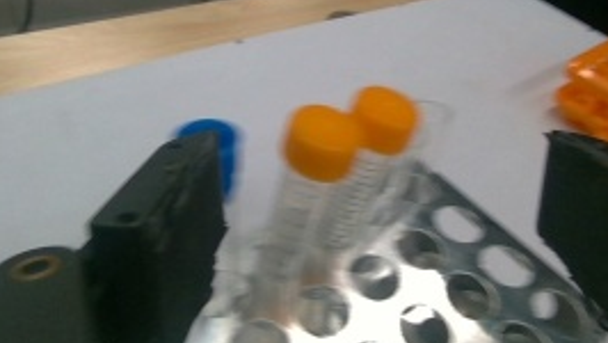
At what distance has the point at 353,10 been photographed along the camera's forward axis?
0.523 m

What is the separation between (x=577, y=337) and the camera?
164 millimetres

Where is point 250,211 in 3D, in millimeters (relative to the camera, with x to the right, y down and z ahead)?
(-29, 22, 276)

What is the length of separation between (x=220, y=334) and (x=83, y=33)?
0.348 m

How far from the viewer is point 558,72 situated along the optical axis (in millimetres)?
458

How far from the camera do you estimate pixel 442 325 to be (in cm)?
15.8

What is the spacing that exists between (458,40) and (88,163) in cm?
35.3

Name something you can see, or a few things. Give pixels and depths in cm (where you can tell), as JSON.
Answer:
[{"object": "orange-capped tubes", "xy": [323, 147], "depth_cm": 12.7}, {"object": "blue-capped tube", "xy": [227, 152]}]

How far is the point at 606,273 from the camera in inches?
3.20

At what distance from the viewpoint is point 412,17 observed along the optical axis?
19.38 inches

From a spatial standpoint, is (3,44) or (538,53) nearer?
(3,44)

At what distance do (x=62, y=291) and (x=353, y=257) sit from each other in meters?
0.120

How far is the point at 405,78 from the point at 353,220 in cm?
26.7

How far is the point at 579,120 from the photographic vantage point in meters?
0.379

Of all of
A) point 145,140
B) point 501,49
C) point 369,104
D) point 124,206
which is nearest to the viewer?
point 124,206

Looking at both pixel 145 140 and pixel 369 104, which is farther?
pixel 145 140

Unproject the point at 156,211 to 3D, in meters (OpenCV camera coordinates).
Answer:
(-0.021, 0.006, 0.071)

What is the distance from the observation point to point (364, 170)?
14.8 centimetres
